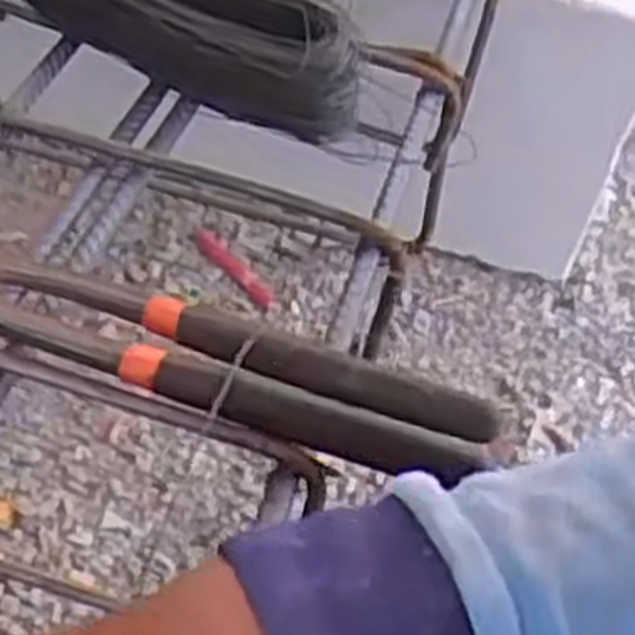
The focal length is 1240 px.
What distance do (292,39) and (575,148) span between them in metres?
0.320

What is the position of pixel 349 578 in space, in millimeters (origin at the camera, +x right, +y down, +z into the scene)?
(6, 53, 263)

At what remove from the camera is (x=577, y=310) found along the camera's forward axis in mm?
783

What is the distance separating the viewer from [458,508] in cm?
27.8

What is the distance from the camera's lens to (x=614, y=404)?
0.737m

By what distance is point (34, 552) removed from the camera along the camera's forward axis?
0.602m

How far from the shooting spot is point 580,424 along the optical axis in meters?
0.719

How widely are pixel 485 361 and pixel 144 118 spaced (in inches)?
11.29

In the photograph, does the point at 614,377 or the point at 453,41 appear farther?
the point at 614,377

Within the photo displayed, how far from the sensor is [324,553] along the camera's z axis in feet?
0.876

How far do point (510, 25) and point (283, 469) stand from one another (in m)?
0.340

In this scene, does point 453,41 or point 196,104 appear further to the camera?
point 453,41

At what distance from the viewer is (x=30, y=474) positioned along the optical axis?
2.066ft

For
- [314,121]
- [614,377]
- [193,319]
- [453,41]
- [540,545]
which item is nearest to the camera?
[540,545]

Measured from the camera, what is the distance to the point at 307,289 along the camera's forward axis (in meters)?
0.761

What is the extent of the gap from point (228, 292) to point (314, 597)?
19.54 inches

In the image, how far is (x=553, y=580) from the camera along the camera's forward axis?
26.5cm

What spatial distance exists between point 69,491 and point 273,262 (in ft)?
0.695

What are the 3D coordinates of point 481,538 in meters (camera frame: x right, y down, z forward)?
(0.034, 0.046, 0.269)

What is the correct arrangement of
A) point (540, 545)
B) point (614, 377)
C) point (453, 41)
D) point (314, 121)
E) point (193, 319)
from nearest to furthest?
point (540, 545), point (193, 319), point (314, 121), point (453, 41), point (614, 377)

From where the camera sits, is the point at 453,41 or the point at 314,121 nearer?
the point at 314,121

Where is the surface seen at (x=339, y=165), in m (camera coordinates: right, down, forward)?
(0.010, -0.068, 0.549)

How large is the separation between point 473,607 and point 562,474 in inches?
1.74
